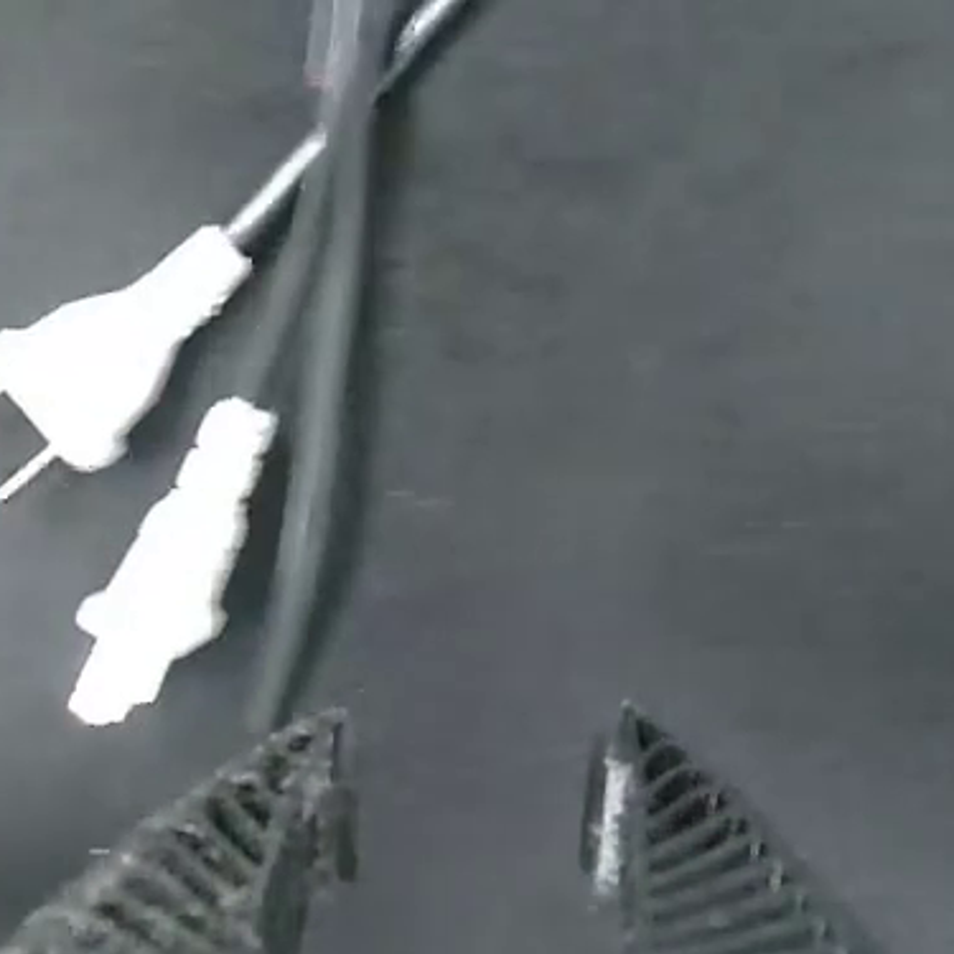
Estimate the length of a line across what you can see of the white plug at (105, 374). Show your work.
Physical span: about 2.0 cm
Edges: (68, 303), (132, 427)
Apparent span = sqrt((132 - 68)^2 + (427 - 303)^2) = 140 px
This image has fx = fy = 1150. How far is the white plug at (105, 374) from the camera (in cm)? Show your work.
Depth = focal length * physical span / apparent span = 1150 * 2.0 / 140 = 16.4 cm
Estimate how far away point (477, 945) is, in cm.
18.8
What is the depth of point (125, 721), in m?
0.191
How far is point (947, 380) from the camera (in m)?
0.164
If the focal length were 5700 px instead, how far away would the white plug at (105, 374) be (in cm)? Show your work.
Depth = focal length * physical span / apparent span = 5700 * 2.0 / 140 = 81.4 cm
